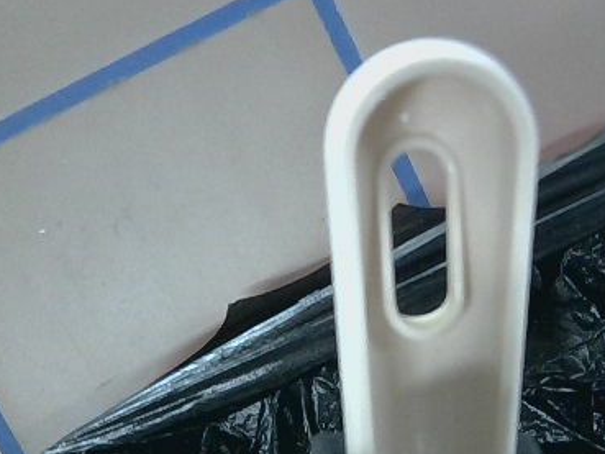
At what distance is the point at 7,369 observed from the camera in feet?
1.276

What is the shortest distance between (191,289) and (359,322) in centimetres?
26.2

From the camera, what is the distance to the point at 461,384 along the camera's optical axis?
139mm

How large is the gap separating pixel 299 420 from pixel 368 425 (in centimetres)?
23.4

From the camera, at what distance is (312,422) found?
36.5 centimetres

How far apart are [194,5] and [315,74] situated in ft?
0.215

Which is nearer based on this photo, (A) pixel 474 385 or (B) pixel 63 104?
(A) pixel 474 385

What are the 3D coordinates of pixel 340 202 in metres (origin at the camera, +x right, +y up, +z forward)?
(0.006, 0.004, 0.122)

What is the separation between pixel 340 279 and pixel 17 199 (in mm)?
295

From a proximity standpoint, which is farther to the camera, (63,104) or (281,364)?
(63,104)

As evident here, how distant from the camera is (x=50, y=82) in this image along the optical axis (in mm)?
383

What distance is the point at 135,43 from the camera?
381 mm

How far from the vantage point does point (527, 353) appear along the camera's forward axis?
1.184 ft

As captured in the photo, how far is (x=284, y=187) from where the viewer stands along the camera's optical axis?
0.381 meters

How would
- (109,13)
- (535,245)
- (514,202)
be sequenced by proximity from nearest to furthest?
(514,202) < (535,245) < (109,13)

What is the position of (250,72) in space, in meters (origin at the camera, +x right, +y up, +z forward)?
(-0.025, 0.074, 0.379)

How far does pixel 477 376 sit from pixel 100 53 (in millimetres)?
296

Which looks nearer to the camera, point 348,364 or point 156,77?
point 348,364

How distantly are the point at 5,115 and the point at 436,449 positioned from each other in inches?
12.08

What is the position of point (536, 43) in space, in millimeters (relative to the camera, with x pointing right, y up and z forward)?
(115, 90, 375)

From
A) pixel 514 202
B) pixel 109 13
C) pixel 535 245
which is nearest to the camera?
pixel 514 202

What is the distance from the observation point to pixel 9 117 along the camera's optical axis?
1.260ft

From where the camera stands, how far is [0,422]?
39.1cm
